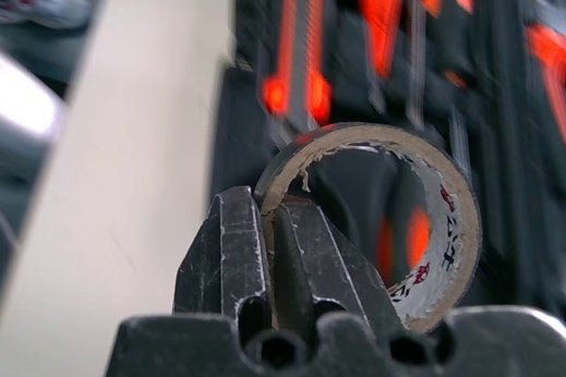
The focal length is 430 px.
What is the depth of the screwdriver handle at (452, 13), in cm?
22.9
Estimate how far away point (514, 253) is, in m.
0.178
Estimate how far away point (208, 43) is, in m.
0.219
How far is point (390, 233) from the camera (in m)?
0.174
